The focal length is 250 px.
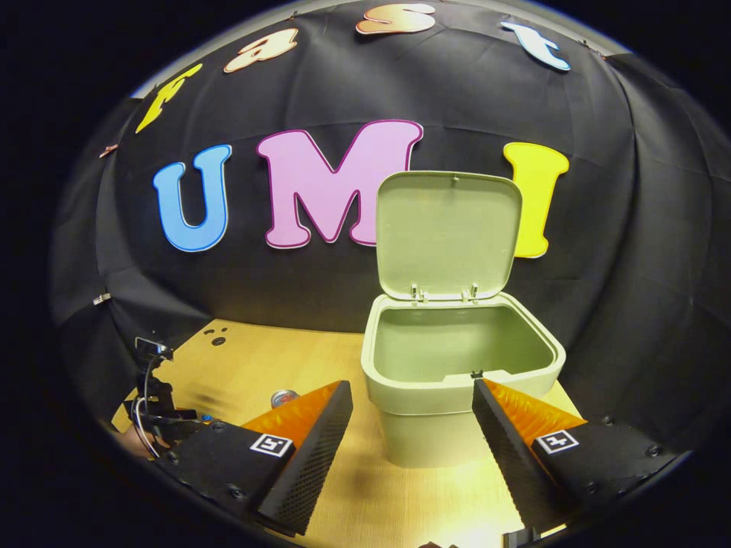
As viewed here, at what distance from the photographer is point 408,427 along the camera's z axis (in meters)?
0.201

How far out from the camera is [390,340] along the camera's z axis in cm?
38.9

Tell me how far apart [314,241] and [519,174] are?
472 mm

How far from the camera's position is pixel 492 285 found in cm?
33.0

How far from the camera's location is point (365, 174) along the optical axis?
0.449m

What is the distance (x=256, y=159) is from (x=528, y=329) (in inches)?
24.39

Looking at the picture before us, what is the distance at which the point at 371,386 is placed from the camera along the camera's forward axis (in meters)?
0.193

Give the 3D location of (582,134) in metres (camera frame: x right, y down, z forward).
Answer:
(0.471, -0.385, 0.295)

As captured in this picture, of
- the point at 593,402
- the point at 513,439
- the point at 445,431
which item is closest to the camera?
the point at 513,439

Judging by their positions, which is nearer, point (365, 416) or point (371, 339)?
point (371, 339)

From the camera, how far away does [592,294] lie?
19.03 inches

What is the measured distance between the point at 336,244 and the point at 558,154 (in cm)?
54.9

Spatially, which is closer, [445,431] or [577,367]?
[445,431]

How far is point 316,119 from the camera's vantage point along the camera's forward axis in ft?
1.316

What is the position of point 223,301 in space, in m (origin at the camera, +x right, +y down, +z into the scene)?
(-0.497, 0.098, 0.738)

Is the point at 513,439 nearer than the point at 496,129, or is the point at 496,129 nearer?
the point at 513,439

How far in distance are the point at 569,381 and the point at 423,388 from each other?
0.792 meters

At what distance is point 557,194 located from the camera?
38.6 cm

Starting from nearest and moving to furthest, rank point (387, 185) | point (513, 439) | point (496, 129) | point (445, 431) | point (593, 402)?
point (513, 439), point (445, 431), point (387, 185), point (496, 129), point (593, 402)

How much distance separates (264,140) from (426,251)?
447 millimetres

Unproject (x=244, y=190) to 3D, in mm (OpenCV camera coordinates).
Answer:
(-291, -218, 492)

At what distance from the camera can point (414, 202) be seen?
0.938ft

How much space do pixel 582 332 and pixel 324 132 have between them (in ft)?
3.087
